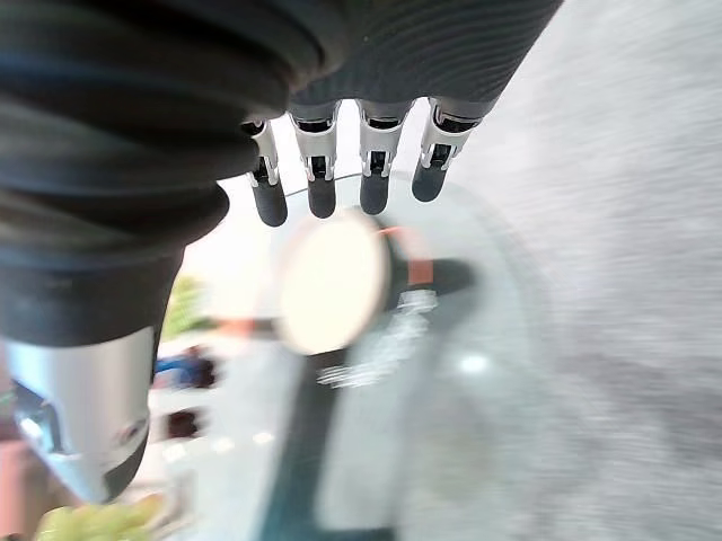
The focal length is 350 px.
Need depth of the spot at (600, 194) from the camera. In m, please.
It's 0.63 m away.
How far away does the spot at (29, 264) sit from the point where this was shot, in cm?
Approximately 4 cm.
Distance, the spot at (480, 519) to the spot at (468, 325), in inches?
approx 14 in
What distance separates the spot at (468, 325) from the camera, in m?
Close to 0.75 m.
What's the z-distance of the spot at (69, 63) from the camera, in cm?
Around 4 cm.
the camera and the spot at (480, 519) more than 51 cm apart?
yes
